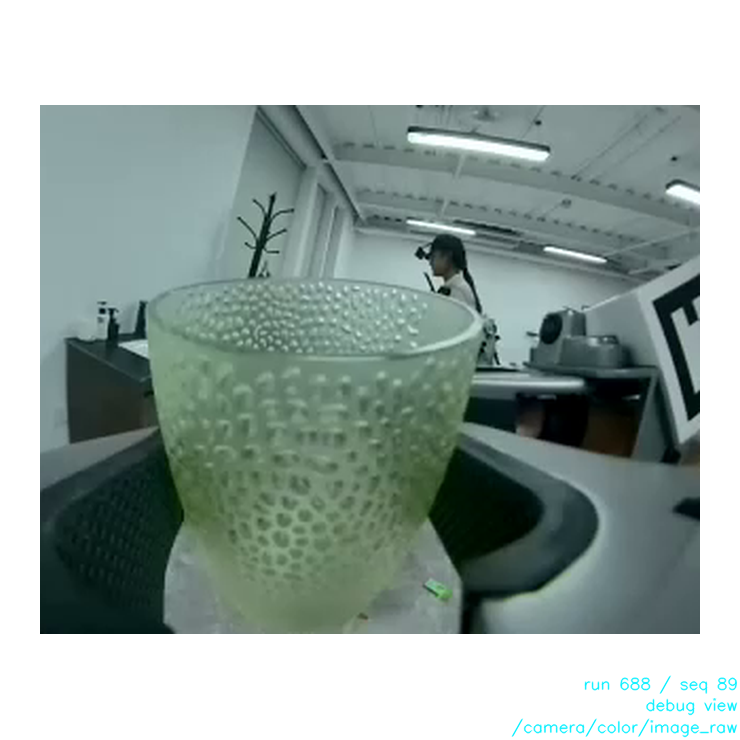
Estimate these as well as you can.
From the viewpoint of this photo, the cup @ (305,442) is 5 centimeters away.
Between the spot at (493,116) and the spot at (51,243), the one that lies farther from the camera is the spot at (493,116).
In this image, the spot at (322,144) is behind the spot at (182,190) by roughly 137 centimeters.
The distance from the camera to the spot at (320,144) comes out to 269 centimeters.
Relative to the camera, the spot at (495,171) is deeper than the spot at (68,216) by 212 centimeters.
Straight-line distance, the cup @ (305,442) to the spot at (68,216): 143 centimeters.
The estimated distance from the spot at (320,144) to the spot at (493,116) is 183 centimeters.
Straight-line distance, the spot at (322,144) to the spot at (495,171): 186 centimeters.
